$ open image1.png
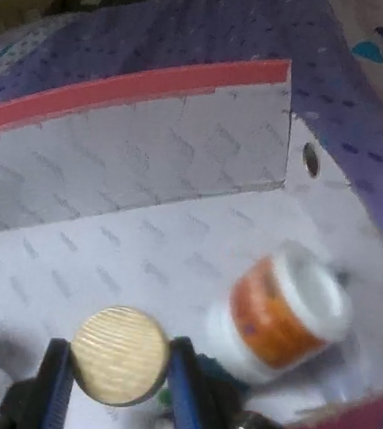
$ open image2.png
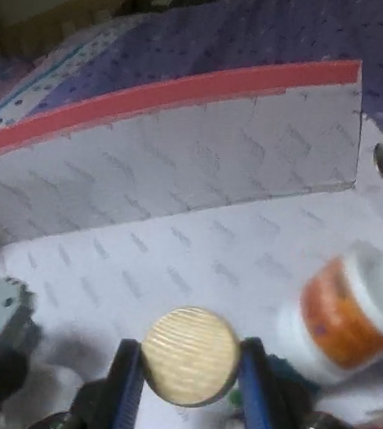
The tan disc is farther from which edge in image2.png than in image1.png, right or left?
left

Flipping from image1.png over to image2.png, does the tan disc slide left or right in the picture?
right

